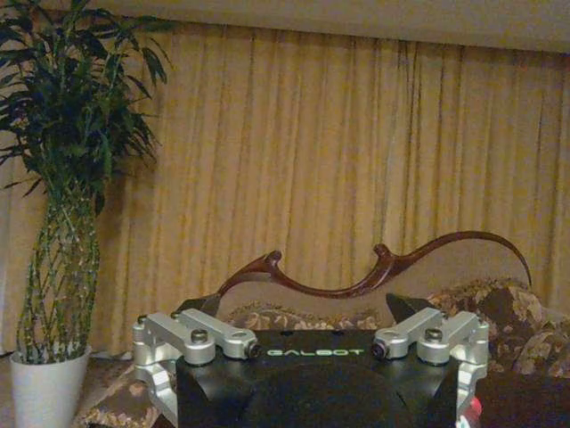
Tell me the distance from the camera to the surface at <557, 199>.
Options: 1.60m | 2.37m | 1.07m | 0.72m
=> 2.37m
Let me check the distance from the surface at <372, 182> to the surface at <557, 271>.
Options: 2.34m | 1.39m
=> 1.39m
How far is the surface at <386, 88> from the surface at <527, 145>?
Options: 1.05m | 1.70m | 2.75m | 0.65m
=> 1.05m
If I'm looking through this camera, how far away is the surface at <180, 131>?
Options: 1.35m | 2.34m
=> 2.34m
